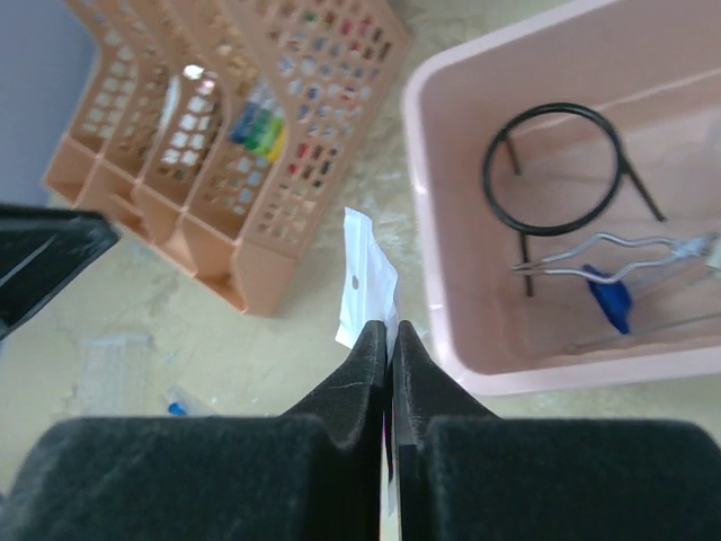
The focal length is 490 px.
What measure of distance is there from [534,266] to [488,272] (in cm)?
5.4

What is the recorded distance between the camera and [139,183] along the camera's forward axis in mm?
514

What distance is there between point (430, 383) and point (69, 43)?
0.921 meters

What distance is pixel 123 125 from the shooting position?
0.561 m

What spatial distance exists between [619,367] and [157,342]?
0.512 m

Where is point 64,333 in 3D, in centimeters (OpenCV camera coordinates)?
(-39.1, 8.3, 67.2)

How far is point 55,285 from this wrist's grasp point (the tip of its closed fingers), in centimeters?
24.0

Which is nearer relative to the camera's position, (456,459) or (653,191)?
(456,459)

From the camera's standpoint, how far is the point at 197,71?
0.515 m

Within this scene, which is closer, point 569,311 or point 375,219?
point 569,311

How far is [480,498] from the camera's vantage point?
3.1 cm

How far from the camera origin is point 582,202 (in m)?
0.384

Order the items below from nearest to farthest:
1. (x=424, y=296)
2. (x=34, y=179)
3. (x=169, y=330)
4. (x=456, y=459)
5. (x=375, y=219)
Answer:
(x=456, y=459), (x=424, y=296), (x=375, y=219), (x=169, y=330), (x=34, y=179)

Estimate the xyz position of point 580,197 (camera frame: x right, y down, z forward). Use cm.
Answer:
(17.9, -5.9, 38.5)

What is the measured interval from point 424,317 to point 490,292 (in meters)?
0.092

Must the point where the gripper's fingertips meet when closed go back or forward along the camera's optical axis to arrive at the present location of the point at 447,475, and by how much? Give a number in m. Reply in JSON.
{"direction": "back", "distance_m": 0.116}

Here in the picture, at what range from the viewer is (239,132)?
1.545 ft

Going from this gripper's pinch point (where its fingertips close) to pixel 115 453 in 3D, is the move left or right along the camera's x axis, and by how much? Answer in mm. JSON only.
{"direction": "left", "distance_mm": 26}

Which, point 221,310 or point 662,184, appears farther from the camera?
point 221,310

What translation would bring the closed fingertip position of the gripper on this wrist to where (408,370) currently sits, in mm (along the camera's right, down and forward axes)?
(1, 3, -49)

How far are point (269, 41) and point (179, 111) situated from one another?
0.185 meters

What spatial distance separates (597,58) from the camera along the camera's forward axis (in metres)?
0.303

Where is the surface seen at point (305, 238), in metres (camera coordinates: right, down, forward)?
(-0.054, -0.032, 0.503)

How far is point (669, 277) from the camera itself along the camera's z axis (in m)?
0.337

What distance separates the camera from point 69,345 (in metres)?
0.662

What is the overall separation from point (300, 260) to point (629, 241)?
0.306m

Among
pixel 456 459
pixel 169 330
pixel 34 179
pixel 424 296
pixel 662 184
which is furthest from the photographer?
pixel 34 179
